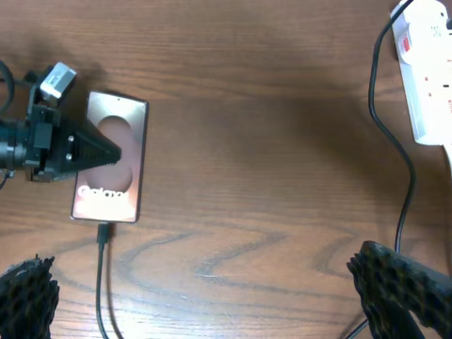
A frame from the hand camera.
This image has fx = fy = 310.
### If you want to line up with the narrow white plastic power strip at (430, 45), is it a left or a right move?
Right.

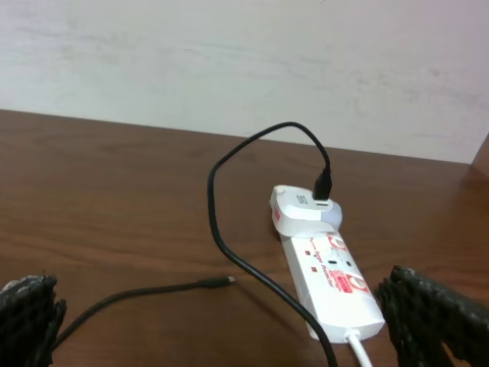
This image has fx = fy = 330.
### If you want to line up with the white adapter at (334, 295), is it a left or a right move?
Right.

